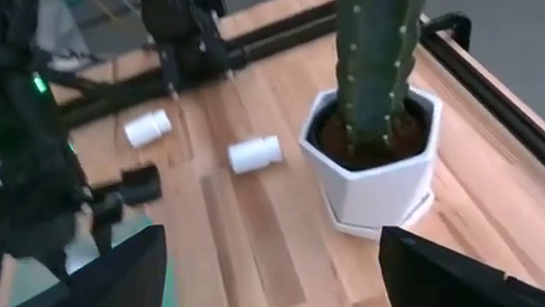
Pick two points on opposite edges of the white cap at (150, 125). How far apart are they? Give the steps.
Real size ≈ 7.4 cm
Opposite edges: (127, 138), (168, 117)
Size in pixels = √((168 − 127)² + (138 − 117)²) = 46 px
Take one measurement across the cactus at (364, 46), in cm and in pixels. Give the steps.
Real size ≈ 5.9 cm
Opposite edges: (337, 46), (415, 46)
Size in pixels = 415 − 337 = 78 px
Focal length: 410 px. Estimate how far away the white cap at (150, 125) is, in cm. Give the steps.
Depth = focal length × real size / size in pixels = 410 × 7.4 / 46 = 66.0 cm
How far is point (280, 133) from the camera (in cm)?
62.6
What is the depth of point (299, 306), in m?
0.455
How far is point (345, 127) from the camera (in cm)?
41.4
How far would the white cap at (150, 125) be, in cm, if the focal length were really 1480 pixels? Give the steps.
Depth = focal length × real size / size in pixels = 1480 × 7.4 / 46 = 238.1 cm
